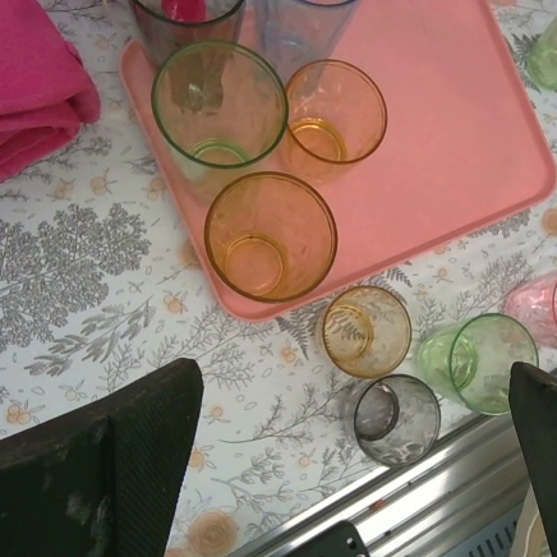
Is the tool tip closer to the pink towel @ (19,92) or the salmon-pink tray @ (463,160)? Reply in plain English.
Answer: Given the pink towel @ (19,92) and the salmon-pink tray @ (463,160), the closer one to the gripper is the pink towel.
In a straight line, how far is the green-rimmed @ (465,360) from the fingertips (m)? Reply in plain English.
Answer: Distance from the fingertips to the green-rimmed @ (465,360): 0.358 m.
